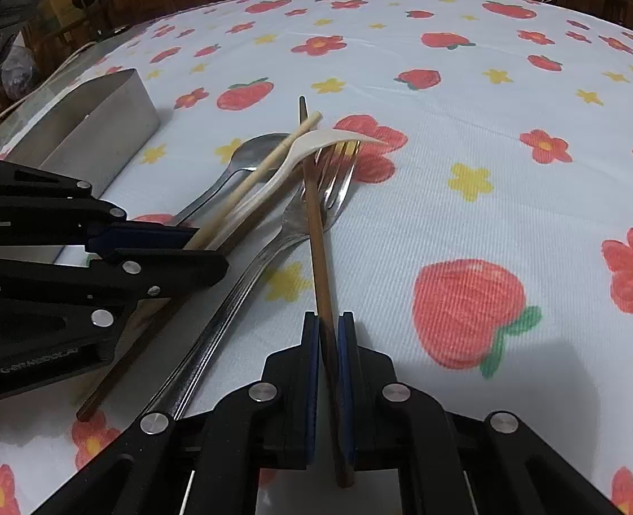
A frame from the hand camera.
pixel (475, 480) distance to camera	6.2 cm
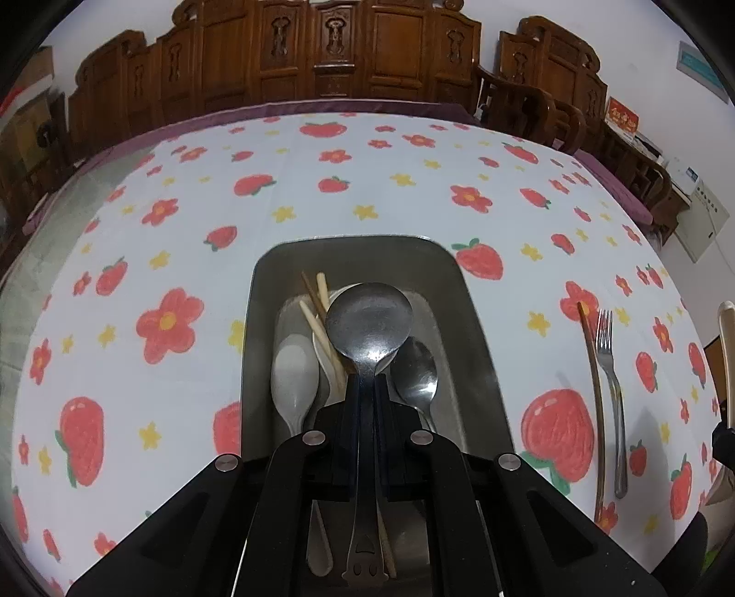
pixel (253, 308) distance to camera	14.5 cm
